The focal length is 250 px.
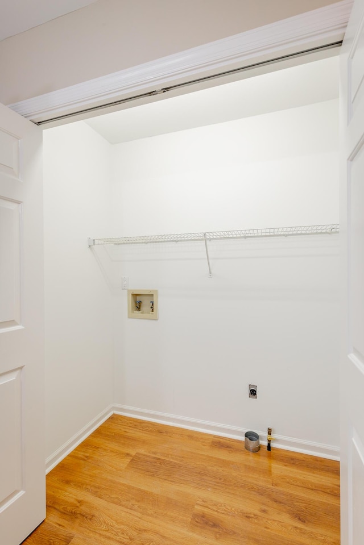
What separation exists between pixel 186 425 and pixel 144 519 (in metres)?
0.86

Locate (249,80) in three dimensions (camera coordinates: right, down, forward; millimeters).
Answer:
(435, -1240, 1636)

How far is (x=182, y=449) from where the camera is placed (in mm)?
1909

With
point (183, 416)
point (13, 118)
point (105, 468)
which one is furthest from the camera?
point (183, 416)

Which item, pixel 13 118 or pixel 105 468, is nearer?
pixel 13 118

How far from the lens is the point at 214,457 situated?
71.7 inches

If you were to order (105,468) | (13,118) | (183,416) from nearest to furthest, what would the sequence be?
(13,118) < (105,468) < (183,416)

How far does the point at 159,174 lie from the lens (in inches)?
89.0

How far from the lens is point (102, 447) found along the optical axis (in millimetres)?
1935

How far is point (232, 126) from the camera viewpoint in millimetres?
2064

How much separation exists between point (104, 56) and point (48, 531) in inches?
90.6

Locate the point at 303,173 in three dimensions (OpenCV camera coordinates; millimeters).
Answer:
(907, -738, 1883)

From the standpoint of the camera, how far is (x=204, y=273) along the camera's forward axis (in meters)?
2.12

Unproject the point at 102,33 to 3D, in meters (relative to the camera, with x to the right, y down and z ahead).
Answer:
(-0.35, -1.06, 1.12)

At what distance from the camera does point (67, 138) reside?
1.91m

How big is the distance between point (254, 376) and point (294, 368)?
1.02ft

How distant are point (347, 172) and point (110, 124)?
1.93 meters

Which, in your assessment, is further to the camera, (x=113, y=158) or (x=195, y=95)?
(x=113, y=158)

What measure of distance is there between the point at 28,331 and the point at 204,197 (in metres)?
1.59

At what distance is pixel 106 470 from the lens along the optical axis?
5.57 feet

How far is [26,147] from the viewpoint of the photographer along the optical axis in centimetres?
125

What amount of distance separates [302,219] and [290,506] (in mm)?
1809

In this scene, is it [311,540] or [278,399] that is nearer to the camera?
[311,540]
